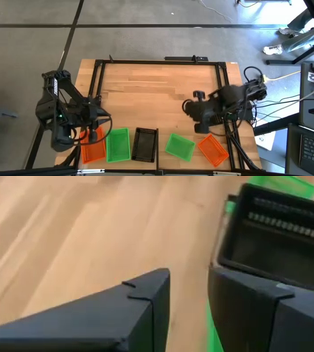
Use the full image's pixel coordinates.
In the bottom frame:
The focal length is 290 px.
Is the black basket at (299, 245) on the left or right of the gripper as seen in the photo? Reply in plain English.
The side of the gripper that the black basket at (299, 245) is on is the right.

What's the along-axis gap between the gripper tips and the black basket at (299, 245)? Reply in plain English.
The forward offset of the black basket at (299, 245) from the gripper's fingertips along the gripper's pointing direction is 25.5cm.

